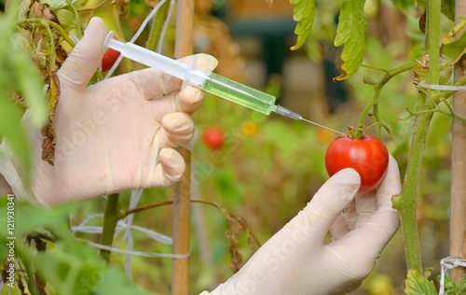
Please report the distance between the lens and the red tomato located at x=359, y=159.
60.5 cm.
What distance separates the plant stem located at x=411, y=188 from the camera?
58.4 cm.
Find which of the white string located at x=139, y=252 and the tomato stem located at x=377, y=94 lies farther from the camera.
The white string.
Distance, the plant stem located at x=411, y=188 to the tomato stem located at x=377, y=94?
7.4 cm.
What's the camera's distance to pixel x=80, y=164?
65.6 cm.
